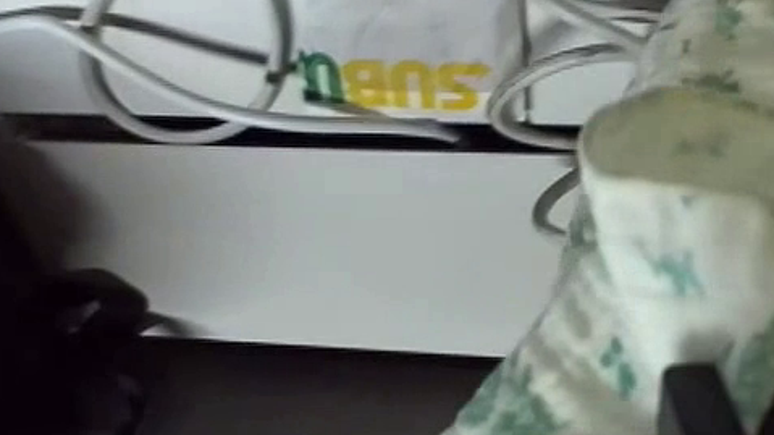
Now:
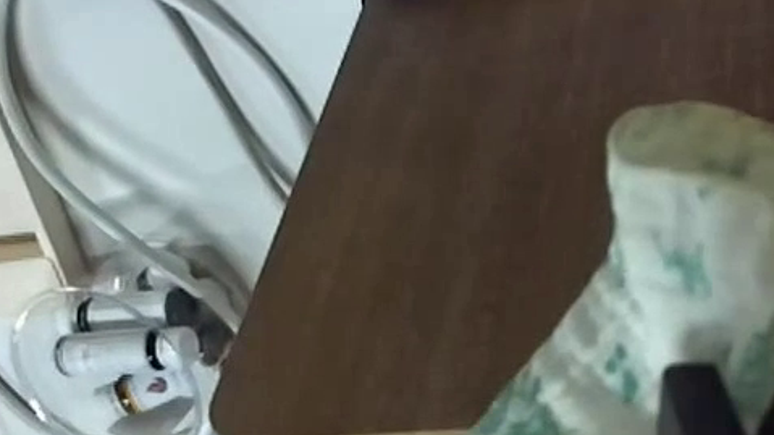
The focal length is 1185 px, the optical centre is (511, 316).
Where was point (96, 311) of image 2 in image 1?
out of view
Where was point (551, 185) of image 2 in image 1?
out of view
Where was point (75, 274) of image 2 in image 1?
out of view
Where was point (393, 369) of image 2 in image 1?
out of view
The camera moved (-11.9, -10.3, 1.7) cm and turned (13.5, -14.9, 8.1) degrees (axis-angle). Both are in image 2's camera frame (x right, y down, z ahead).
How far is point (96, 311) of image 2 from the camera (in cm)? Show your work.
In image 1: out of view, so can't triangulate
Depth by eye ≈ 68.0 cm
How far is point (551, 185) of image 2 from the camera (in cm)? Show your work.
In image 1: out of view, so can't triangulate
Depth by eye ≈ 40.0 cm
